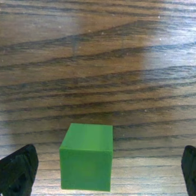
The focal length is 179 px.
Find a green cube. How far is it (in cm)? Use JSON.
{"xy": [86, 157], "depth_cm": 8.5}
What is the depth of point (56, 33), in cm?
9.1
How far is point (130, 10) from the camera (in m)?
0.09
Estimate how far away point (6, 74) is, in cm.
9.8
